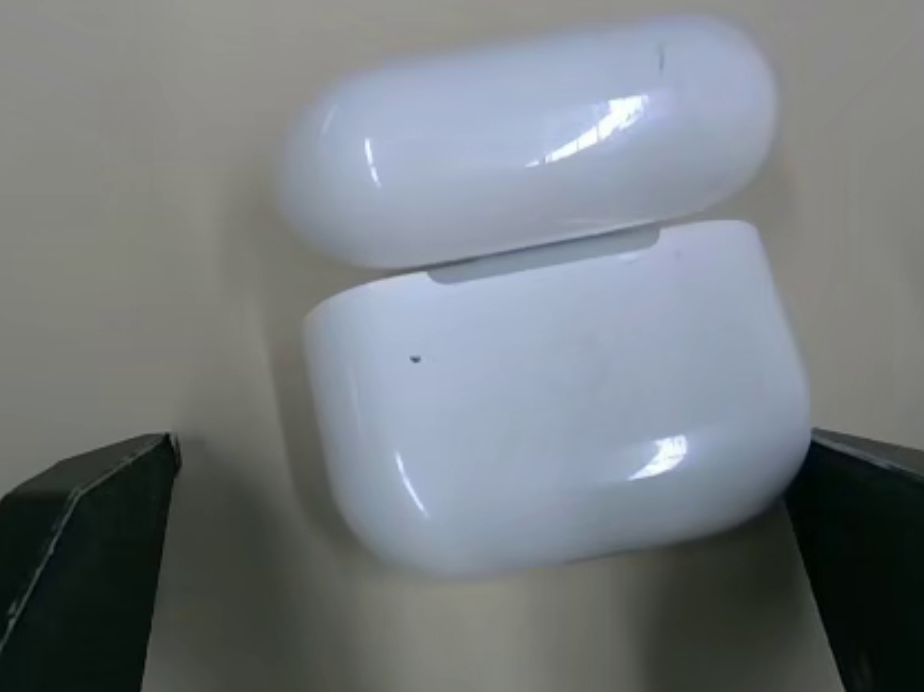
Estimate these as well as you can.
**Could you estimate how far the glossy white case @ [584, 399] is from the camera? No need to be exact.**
8 centimetres.

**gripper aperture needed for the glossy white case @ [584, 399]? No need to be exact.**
3 centimetres.

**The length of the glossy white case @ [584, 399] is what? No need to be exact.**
5 centimetres.

